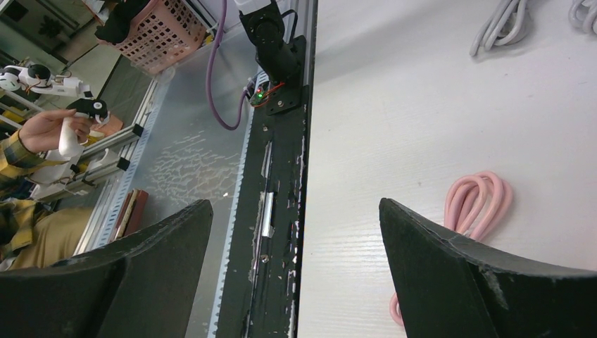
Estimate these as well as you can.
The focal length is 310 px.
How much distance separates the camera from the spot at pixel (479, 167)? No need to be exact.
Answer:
About 33 cm
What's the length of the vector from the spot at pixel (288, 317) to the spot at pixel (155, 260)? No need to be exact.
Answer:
About 30 cm
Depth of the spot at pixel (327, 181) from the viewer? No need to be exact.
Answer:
About 42 cm
